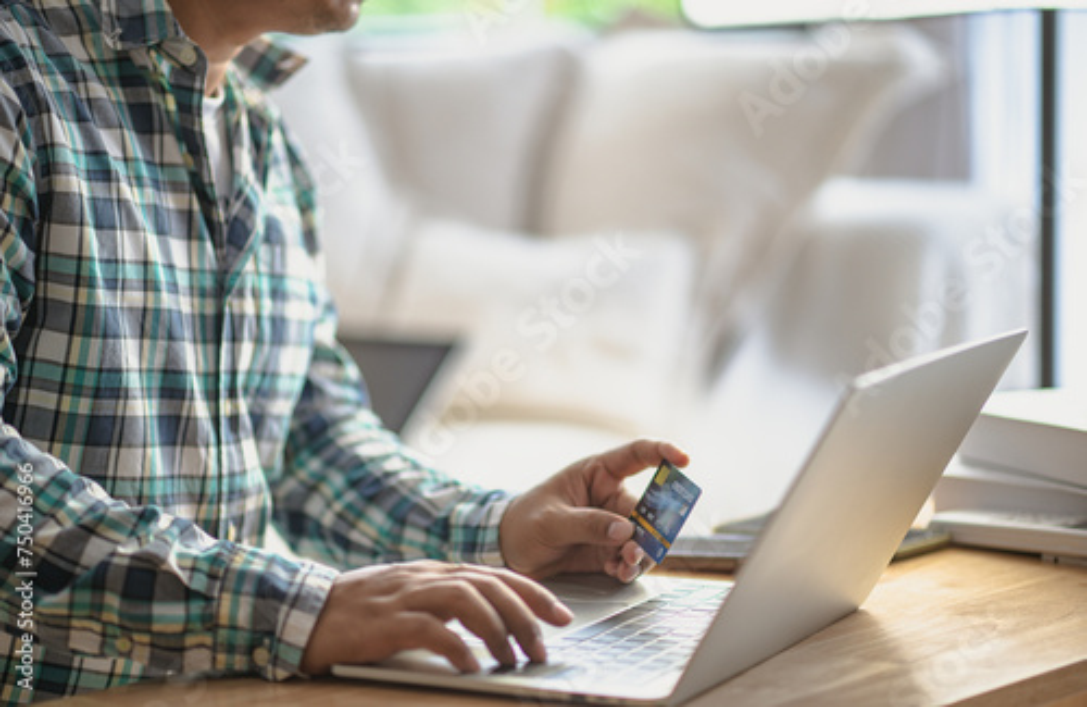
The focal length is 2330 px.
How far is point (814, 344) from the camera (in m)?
2.75
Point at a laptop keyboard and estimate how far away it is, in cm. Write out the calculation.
Position in the image: (644, 634)
Edges: (551, 662), (729, 588)
Size in the image = √((729 - 551)² + (662 - 588)²) = 193 px
Physical size ≈ 11.4 cm
Depth = focal length · physical size / size in the image = 2330 · 11.4 / 193 = 137.6 cm
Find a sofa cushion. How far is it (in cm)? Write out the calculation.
Position in the image: (722, 140)
Edges: (540, 218), (931, 53)
Size in the image = √((931 - 540)² + (218 - 53)²) = 424 px
Physical size ≈ 53.7 cm
Depth = focal length · physical size / size in the image = 2330 · 53.7 / 424 = 295.1 cm
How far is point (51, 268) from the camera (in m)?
1.46
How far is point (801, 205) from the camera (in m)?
2.89
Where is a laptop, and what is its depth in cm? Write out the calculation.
Position in the image: (783, 560)
Edges: (353, 677), (1018, 344)
Size in the image = √((1018 - 353)² + (677 - 344)²) = 744 px
Physical size ≈ 42.5 cm
Depth = focal length · physical size / size in the image = 2330 · 42.5 / 744 = 133.1 cm
